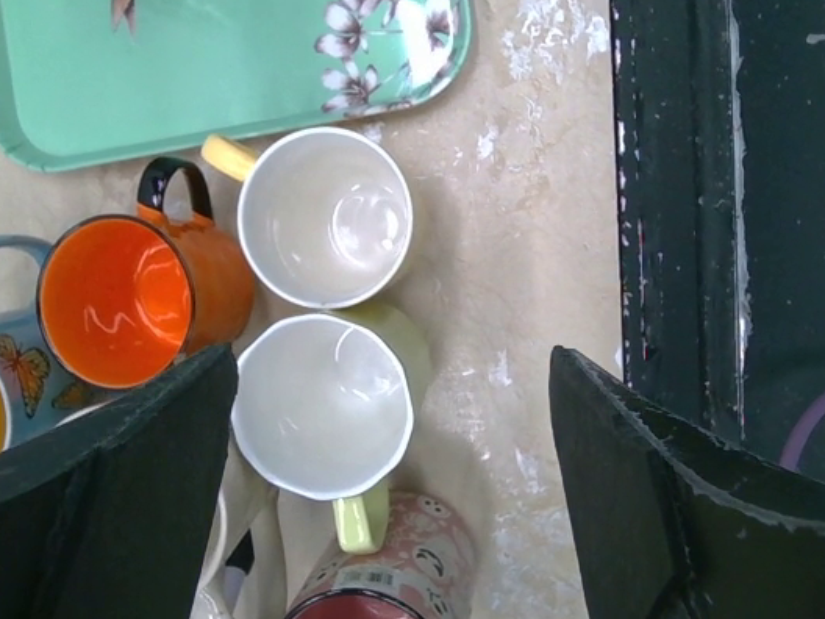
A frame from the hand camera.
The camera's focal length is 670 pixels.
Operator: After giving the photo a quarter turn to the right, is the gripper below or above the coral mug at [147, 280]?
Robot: below
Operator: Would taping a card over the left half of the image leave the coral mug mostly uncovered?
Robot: no
